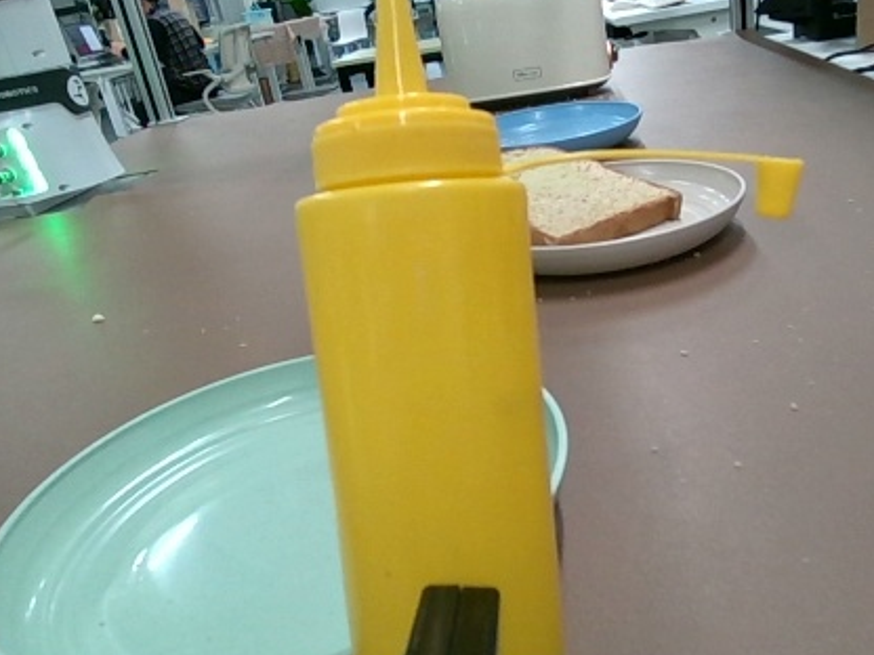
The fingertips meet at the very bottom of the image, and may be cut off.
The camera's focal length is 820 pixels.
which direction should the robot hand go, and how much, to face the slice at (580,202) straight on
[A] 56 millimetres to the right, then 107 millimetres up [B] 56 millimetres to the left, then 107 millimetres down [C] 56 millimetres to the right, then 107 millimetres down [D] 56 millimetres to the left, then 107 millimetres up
[A] 56 millimetres to the right, then 107 millimetres up
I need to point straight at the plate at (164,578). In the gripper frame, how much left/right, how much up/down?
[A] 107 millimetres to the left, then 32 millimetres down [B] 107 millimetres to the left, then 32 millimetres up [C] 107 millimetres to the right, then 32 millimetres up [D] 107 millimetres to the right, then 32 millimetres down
[A] 107 millimetres to the left, then 32 millimetres down
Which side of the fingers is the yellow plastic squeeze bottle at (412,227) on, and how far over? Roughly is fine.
6 millimetres to the left
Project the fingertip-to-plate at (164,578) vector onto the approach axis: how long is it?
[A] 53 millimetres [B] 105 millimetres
[B] 105 millimetres
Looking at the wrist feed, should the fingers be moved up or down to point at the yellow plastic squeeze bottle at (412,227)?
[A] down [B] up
[B] up
